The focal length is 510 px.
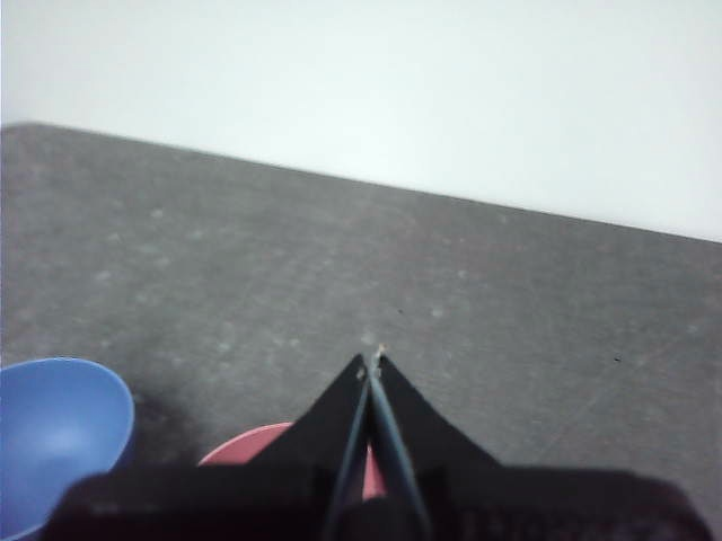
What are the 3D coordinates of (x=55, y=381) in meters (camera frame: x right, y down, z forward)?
(-0.248, 0.089, 0.403)

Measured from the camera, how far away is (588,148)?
0.692 m

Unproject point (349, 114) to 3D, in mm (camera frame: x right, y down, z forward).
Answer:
(-31, -232, 761)

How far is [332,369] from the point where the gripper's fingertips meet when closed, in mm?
366

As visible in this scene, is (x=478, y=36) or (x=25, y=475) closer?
(x=25, y=475)

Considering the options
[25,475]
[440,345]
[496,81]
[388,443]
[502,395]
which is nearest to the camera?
[388,443]

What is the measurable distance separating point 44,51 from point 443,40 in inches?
26.04

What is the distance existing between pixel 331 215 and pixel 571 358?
36.8 cm

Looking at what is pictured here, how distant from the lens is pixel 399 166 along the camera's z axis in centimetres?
78.4

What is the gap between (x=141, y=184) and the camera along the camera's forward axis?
0.761 meters

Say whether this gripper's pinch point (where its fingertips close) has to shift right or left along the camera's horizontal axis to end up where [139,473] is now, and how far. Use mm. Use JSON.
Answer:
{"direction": "left", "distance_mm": 25}

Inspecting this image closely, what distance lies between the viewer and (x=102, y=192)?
737 mm

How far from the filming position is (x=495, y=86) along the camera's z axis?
0.681 m

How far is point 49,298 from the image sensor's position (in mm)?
550

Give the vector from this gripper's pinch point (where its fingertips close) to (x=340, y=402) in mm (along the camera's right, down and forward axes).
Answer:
(-6, 1, -33)

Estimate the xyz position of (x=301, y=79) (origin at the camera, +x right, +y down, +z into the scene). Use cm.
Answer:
(-10.0, -28.0, 75.0)

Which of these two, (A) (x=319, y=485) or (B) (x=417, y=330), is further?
(B) (x=417, y=330)

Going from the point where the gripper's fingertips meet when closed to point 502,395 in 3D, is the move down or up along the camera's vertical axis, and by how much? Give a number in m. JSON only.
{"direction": "down", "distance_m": 0.092}

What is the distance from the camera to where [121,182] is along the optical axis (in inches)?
29.98

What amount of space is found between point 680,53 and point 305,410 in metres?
0.590

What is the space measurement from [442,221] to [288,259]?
0.231 metres

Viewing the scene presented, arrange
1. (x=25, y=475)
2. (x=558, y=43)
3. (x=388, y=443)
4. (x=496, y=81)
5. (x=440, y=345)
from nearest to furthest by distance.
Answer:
(x=388, y=443) → (x=25, y=475) → (x=440, y=345) → (x=558, y=43) → (x=496, y=81)

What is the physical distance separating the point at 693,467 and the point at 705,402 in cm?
8.2

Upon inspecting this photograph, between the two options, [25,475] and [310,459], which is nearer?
[310,459]

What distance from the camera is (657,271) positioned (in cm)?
64.5

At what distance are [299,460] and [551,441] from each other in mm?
412

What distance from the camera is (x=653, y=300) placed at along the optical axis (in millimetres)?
598
